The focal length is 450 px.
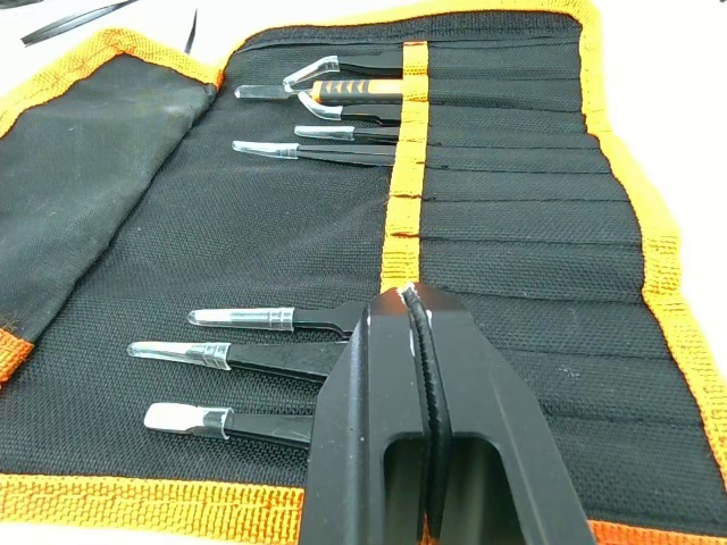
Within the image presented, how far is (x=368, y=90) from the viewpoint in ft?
0.604

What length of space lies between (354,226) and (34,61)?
0.635 feet

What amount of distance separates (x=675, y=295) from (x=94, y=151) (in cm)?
19.9

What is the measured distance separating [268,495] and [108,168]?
0.133m

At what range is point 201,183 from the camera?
162 mm

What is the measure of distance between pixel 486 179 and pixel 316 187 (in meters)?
0.059

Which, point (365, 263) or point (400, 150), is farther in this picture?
point (400, 150)

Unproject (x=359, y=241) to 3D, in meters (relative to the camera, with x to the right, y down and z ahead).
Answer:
(-0.001, -0.009, 0.139)

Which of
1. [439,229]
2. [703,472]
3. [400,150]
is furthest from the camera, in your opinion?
[400,150]

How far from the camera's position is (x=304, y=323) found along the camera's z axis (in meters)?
0.119

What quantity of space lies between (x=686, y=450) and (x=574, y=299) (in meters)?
0.042

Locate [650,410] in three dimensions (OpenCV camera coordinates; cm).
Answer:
(6.4, 3.2, 9.9)

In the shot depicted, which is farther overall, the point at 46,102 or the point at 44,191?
the point at 46,102

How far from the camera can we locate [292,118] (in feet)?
0.608

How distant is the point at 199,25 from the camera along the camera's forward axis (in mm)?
237

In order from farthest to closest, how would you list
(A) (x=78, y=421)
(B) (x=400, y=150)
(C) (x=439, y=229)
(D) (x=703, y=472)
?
(B) (x=400, y=150) > (C) (x=439, y=229) > (A) (x=78, y=421) > (D) (x=703, y=472)

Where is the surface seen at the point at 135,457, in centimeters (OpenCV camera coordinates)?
(-5.3, 4.4, 10.4)

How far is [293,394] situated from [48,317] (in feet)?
0.253

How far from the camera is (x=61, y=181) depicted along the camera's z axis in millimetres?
159

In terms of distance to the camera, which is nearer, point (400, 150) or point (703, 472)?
point (703, 472)

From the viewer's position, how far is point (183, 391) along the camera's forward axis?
0.115 m

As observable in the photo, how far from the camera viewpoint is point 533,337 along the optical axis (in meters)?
0.113

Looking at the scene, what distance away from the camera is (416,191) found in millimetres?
148
